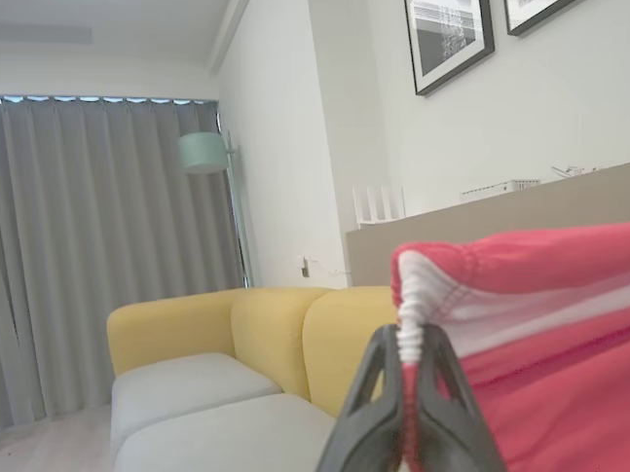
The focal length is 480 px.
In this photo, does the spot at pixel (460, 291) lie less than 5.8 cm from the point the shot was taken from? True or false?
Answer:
false
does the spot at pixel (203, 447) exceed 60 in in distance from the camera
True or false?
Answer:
false
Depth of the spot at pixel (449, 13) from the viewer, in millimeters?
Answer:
1625 mm
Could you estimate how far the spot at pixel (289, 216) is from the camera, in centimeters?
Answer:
264.0 cm
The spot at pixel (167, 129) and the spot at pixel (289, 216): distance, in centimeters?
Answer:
164.4 cm
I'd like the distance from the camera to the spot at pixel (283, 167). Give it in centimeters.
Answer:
264.5 cm
